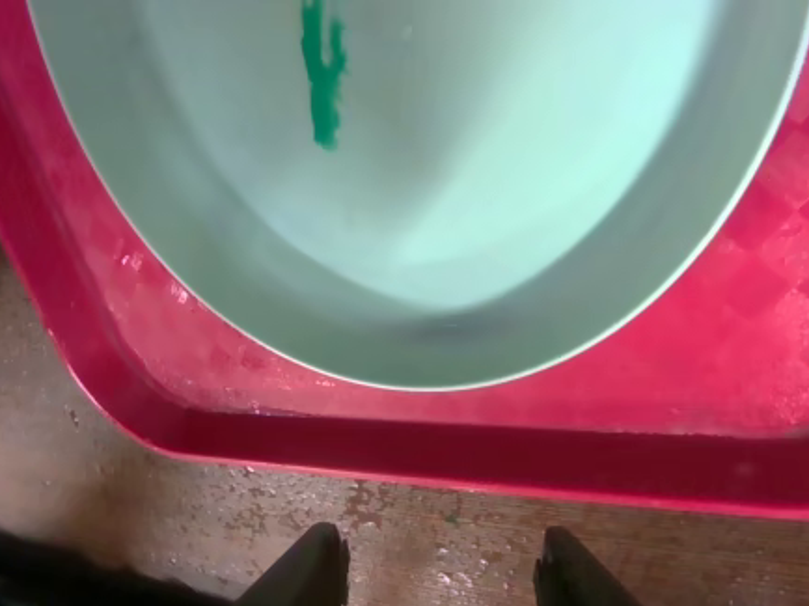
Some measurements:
Operator: How far forward of the tool tip is the mint green plate @ (427, 178), along the tool axis?
Robot: 9.1 centimetres
Operator: What is the lateral distance, with direction, from the gripper tips to the mint green plate @ (427, 178)?
Robot: left by 0.3 centimetres
